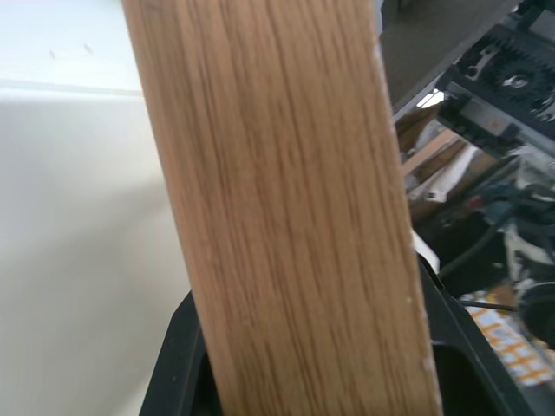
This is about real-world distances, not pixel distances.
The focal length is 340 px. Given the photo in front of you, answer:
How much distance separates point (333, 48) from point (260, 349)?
0.050 m

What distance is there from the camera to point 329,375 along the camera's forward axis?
56 mm

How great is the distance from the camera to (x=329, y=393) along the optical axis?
5.7 centimetres

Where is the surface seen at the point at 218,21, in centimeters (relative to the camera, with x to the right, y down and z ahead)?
(-0.9, -2.9, 5.2)

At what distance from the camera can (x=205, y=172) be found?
5.5 centimetres

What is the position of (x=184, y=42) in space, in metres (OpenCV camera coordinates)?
(-0.015, -0.026, 0.053)

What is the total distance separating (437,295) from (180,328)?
55 mm

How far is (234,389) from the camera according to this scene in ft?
0.189

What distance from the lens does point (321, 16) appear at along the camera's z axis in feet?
0.171

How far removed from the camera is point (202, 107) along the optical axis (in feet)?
0.178

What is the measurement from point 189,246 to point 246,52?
3.2 centimetres

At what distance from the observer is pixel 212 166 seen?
0.055 m

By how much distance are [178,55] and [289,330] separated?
47mm

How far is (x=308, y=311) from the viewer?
0.182 ft

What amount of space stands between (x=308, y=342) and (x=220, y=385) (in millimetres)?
17

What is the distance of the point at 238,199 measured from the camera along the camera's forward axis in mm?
55

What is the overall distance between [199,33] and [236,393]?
5.9cm

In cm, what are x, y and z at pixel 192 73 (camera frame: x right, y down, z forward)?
(-1.3, -2.2, 5.4)
